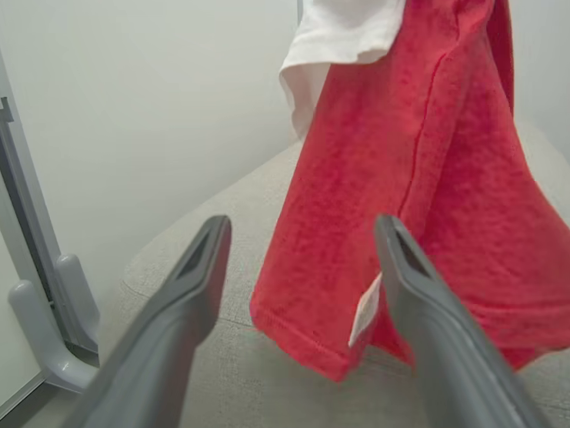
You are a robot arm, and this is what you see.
Q: what depth is pixel (3, 373) at
A: Maybe 0.573 m.
Q: Measure pixel (3, 373) to pixel (360, 48), straight line.
A: Straight line: 0.676 m.
Q: Roughly how far is pixel (138, 272) from pixel (15, 222) in the actual scene?
A: They're about 0.281 m apart.
Q: Depth reading at pixel (412, 199)?
A: Around 0.168 m.
Q: nearer the camera? pixel (360, 48) or pixel (15, 222)
A: I'd say pixel (360, 48).
